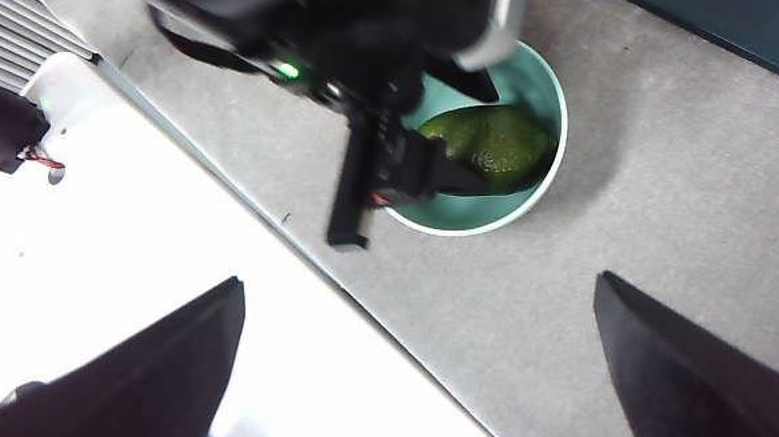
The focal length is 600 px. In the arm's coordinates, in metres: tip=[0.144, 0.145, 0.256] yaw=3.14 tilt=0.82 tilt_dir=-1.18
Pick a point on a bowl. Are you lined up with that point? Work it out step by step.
Bowl: at (526, 83)
Spot straight below the gripper: (582, 350)
Gap right in the picture ≈ -0.014 m
Gap up in the picture ≈ 0.149 m
Picture right, in the arm's axes = (cos(yaw), sin(yaw)) = (cos(3.14), sin(3.14)) = (-1.000, 0.002)
Picture up, in the arm's axes = (-sin(yaw), cos(yaw)) = (-0.002, -1.000)
Move = gap right × picture right + gap up × picture up = -0.014 × (-1.000, 0.002) + 0.149 × (-0.002, -1.000) = (0.014, -0.149) m
New position = tip + move = (0.144, 0.145) + (0.014, -0.149) = (0.158, -0.004) m
Length of the move = √(0.014² + (-0.149)²) = 0.150 m
Lined up (within 0.02 m)? 0.150 ≥ 0.02, so no
